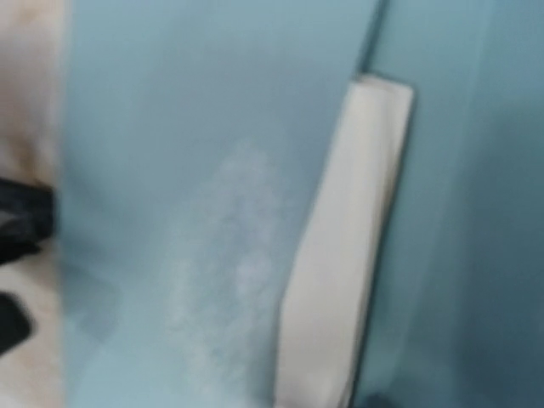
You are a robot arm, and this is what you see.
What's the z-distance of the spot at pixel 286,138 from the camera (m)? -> 0.093 m
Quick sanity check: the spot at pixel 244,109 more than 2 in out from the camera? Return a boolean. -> true
